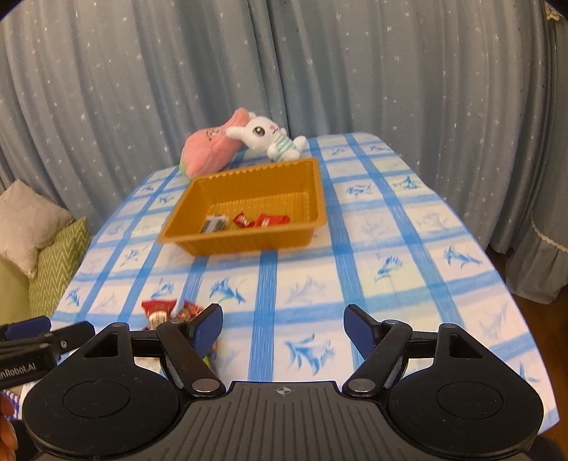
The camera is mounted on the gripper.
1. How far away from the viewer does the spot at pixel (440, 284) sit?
309 mm
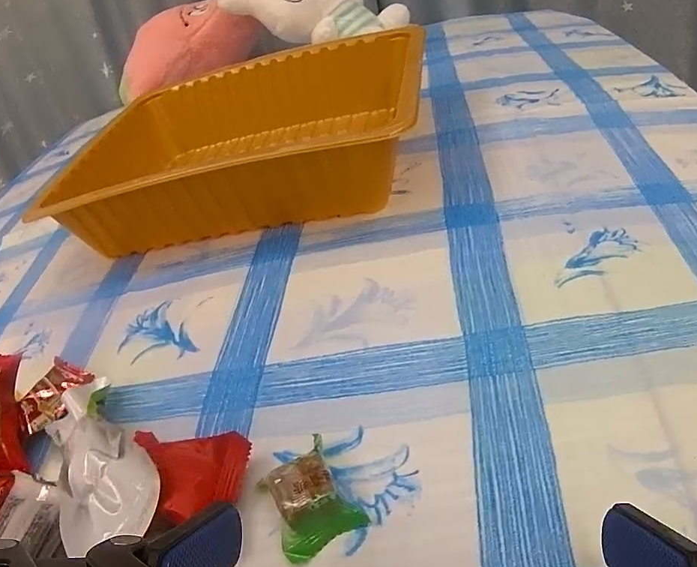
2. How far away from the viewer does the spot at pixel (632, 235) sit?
258 mm
